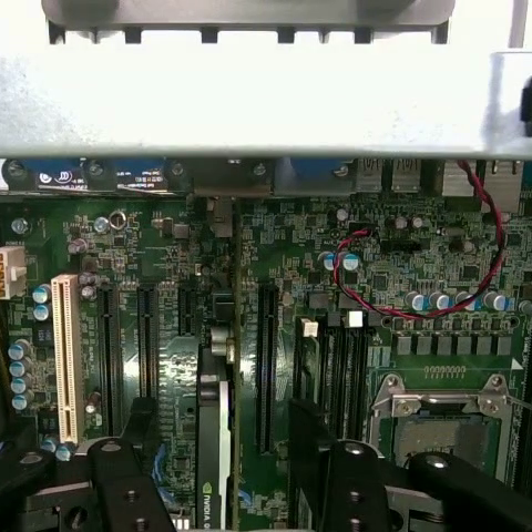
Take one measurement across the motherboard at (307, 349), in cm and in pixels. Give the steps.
True size: about 27.0 cm
Opposite edges: (13, 376), (530, 330)
Size in the image = sqrt((530 - 13)^2 + (376 - 330)^2) = 519 px
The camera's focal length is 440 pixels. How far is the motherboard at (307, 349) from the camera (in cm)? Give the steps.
Distance = focal length * true size / size in the image = 440 * 27.0 / 519 = 22.9 cm
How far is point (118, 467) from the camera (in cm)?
9.2
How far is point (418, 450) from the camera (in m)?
0.234
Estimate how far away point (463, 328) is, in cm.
22.5
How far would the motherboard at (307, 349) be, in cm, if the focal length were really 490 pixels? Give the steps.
Distance = focal length * true size / size in the image = 490 * 27.0 / 519 = 25.5 cm
